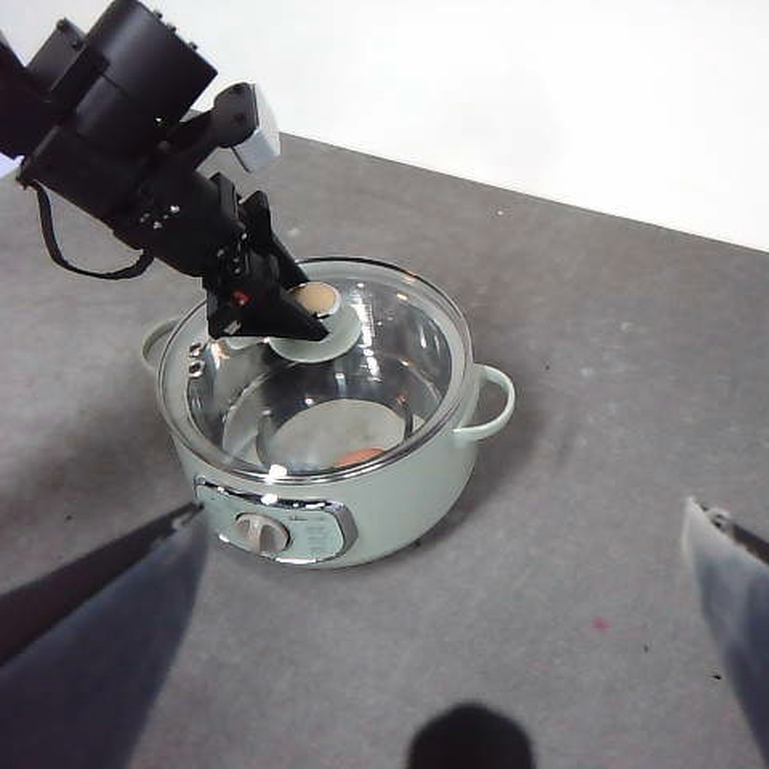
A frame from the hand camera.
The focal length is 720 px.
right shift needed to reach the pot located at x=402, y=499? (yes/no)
no
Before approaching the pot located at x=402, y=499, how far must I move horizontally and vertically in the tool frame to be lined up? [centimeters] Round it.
left 4, down 20
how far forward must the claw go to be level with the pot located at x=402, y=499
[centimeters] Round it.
35
